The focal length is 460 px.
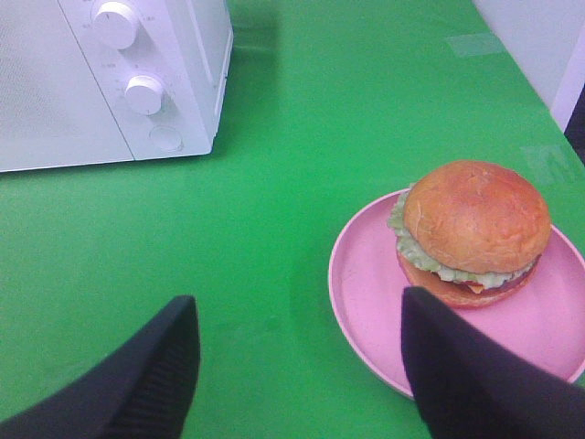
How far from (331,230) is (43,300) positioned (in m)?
0.280

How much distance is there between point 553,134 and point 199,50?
1.335 ft

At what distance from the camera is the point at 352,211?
1.545ft

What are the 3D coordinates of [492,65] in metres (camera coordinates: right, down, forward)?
(0.270, -0.187, 0.625)

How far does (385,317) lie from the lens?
1.267 ft

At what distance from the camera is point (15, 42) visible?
0.429m

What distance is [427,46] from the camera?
0.671m

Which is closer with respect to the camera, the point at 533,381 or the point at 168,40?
the point at 533,381

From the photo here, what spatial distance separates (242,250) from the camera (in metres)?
0.450

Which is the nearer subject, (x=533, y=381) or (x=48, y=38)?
(x=533, y=381)

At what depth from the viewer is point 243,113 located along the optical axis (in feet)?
1.965

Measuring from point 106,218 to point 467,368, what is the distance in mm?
471

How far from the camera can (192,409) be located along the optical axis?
0.352m

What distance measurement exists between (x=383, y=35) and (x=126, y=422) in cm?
71.3

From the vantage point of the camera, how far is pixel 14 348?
400mm

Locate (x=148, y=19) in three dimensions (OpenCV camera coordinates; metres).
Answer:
(-0.128, -0.163, 0.410)

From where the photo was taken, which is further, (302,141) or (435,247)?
(302,141)

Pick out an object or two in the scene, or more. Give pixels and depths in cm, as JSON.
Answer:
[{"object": "burger", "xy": [471, 230], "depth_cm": 33.3}, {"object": "pink plate", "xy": [366, 293], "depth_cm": 40.3}]
